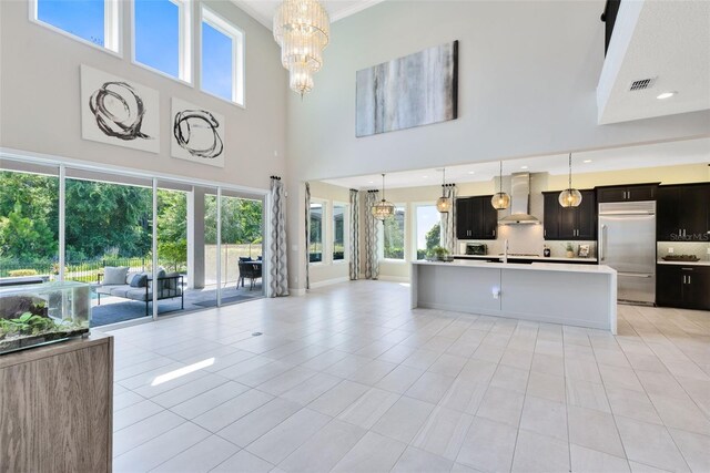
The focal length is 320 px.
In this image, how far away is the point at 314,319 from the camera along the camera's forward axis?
18.5 feet

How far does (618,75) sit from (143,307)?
25.0 feet

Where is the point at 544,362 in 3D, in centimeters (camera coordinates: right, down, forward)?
(220, 147, 369)

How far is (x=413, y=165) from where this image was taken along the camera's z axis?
244 inches

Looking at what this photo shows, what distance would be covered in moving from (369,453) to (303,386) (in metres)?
1.14

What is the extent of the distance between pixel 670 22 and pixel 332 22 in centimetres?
675

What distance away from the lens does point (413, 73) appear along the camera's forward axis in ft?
20.4

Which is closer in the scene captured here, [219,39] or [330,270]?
[219,39]

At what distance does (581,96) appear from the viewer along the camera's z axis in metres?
4.76

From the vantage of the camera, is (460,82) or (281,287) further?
(281,287)

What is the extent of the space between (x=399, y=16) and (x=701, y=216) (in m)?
7.48

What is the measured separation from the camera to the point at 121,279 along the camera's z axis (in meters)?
5.43

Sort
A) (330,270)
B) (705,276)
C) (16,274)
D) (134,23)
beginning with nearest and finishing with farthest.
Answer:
(16,274) < (134,23) < (705,276) < (330,270)

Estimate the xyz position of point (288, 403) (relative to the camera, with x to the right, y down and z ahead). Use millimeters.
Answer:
(-581, 1475, 2799)

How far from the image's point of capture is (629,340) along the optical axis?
4.47m

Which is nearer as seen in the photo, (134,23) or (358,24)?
(134,23)

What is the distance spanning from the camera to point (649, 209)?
266 inches

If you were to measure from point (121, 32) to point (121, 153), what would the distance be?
1872mm

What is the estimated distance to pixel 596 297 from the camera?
16.5ft

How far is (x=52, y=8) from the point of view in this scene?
170 inches

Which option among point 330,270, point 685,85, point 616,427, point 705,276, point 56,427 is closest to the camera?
point 56,427

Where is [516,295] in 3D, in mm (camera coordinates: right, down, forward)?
(2846, 1037, 5605)

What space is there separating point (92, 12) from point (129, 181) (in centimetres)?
250
